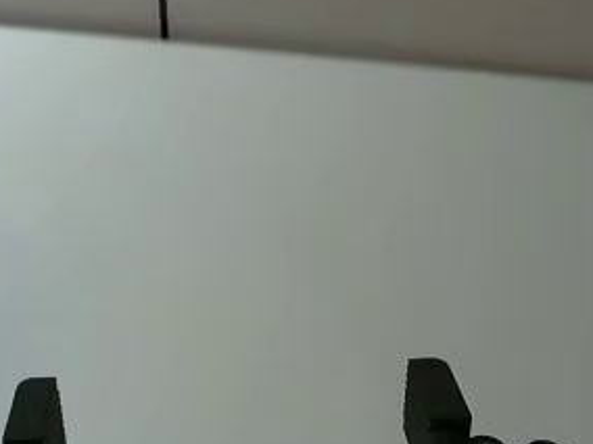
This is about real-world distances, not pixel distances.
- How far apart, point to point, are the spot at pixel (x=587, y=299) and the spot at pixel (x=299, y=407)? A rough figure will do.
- 14 centimeters
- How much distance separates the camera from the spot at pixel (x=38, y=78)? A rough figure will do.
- 44 centimeters
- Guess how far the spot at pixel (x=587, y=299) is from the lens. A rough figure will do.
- 38 centimeters
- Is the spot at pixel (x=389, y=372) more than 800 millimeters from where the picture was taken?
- nope
